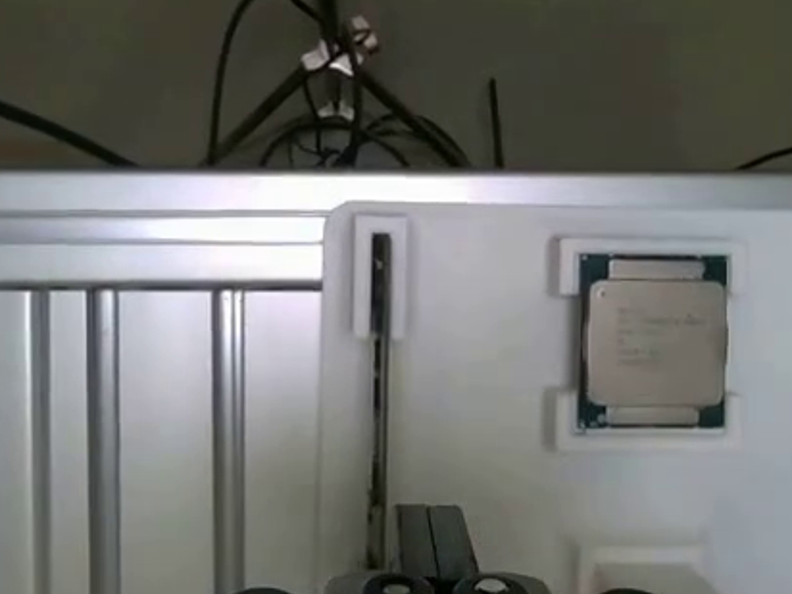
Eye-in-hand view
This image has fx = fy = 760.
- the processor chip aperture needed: 1.7 inches
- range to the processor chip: 8.8 inches
